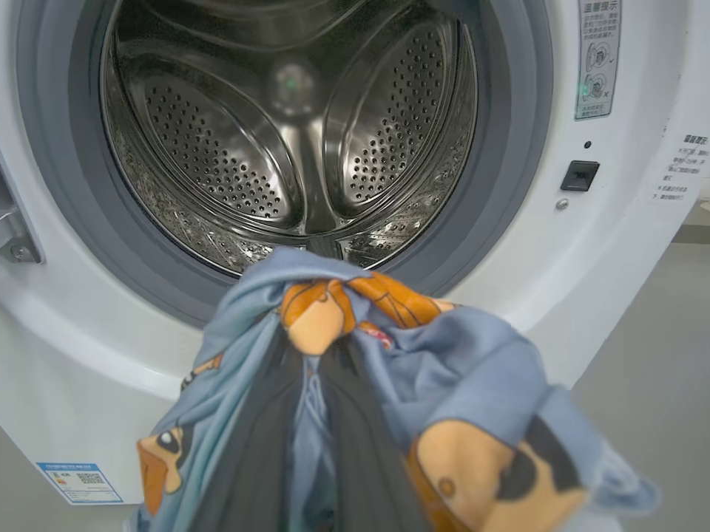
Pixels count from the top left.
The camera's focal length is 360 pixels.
How much distance separates the camera from the perforated steel drum at (292,133) (m)?
Answer: 0.542 m
What distance separates the point at (454,276) from the black latch socket at (580,176) (m)?
Answer: 0.110 m
Say the depth of the grey gasket at (63,193). In m, please.
Answer: 0.202 m
